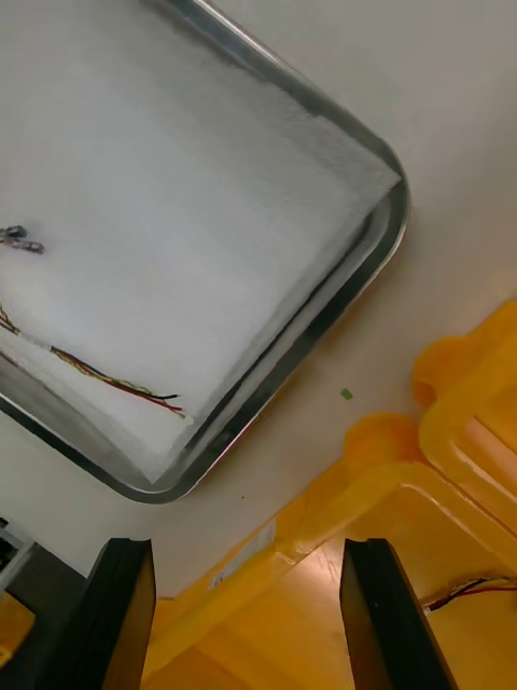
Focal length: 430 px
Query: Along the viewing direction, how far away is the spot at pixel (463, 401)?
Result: 182 millimetres
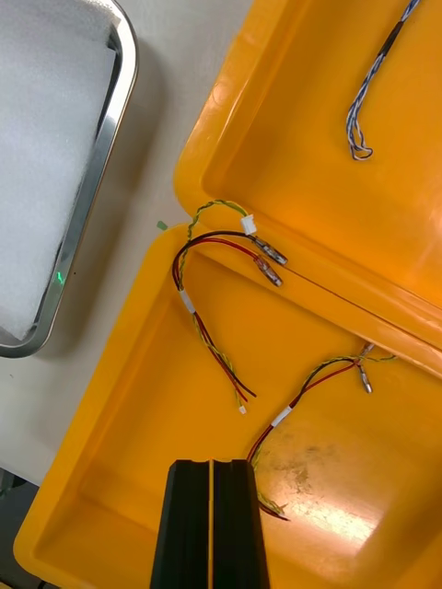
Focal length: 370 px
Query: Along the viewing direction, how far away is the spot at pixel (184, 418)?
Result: 307 millimetres
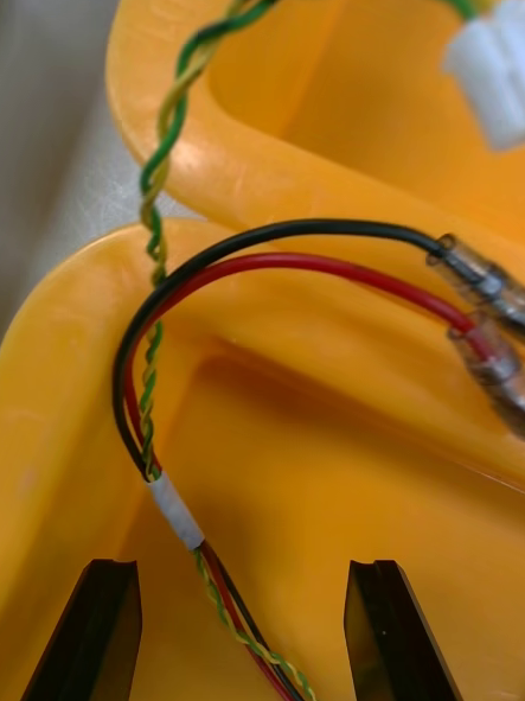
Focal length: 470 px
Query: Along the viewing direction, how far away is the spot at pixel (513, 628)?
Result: 130 millimetres
